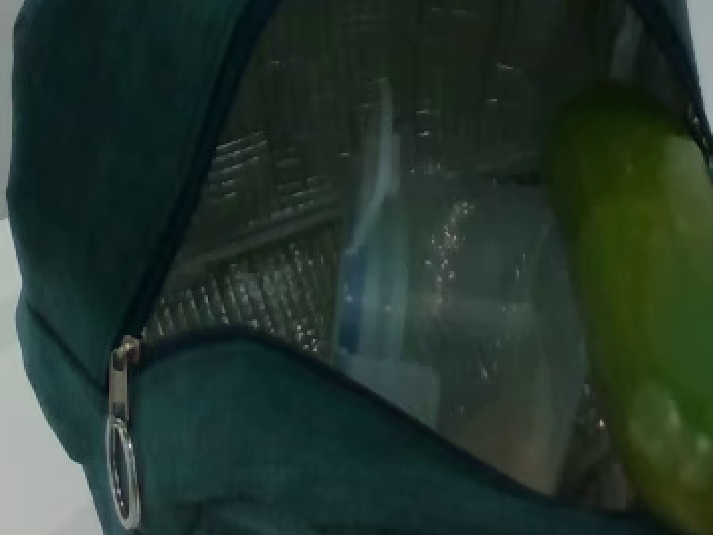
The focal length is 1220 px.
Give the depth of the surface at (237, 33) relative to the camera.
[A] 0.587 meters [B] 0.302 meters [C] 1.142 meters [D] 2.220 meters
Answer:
B
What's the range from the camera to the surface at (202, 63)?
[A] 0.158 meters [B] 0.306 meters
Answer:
B
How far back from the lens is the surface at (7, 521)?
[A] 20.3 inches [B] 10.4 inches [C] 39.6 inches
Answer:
A
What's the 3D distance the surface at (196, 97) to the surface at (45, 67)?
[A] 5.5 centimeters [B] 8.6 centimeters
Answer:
A
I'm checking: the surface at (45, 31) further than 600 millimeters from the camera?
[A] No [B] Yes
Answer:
A
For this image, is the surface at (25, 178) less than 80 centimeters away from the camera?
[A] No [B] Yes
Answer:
B
